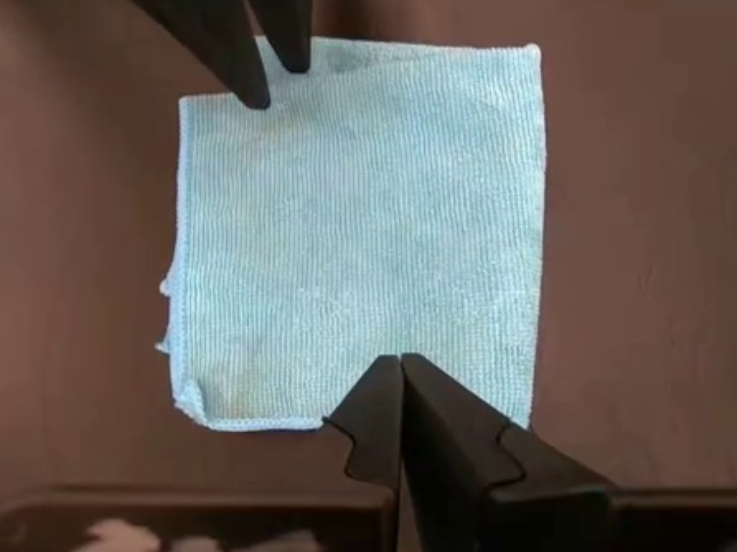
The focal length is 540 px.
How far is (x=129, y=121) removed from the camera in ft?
0.859

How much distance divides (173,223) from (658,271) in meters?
0.202

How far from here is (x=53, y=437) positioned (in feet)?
0.732

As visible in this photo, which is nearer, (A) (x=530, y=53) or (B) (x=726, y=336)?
(B) (x=726, y=336)

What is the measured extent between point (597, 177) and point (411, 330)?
95mm

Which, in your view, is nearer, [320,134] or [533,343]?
[533,343]

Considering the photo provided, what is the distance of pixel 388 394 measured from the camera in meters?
0.084

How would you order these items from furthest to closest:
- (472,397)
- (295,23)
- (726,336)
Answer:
1. (295,23)
2. (726,336)
3. (472,397)

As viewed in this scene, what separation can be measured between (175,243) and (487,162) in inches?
5.53

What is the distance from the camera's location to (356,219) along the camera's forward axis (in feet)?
0.741

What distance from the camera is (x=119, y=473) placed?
214 mm

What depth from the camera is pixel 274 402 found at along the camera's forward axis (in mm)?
208

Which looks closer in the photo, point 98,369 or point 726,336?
point 726,336

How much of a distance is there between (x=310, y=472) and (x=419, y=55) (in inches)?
8.74

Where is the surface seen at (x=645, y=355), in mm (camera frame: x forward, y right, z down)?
(194, 99, 28)

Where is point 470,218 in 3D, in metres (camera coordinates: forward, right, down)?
(0.218, 0.041, -0.023)

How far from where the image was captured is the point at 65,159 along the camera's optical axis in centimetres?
26.3

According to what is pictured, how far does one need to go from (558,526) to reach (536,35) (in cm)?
23.8

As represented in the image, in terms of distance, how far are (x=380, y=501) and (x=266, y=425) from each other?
17.9cm

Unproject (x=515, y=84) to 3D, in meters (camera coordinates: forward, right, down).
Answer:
(0.232, 0.062, -0.081)

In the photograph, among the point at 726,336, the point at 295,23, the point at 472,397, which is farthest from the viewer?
the point at 295,23

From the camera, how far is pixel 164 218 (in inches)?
9.58

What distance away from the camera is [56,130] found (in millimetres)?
269
